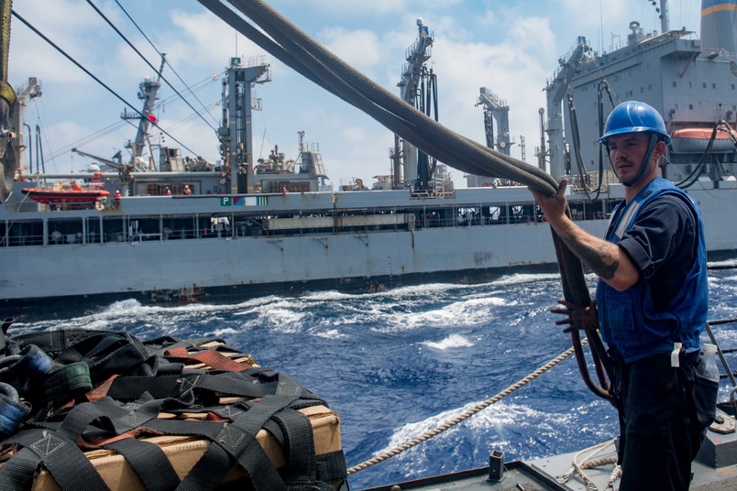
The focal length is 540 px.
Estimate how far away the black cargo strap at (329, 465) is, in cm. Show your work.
Edges: (315, 465), (346, 465)
Actual size ≈ 8.2 cm
Size in pixels = 346 − 315 = 31 px
Depth = focal length × actual size ÷ size in pixels = 540 × 8.2 ÷ 31 = 142.8 cm
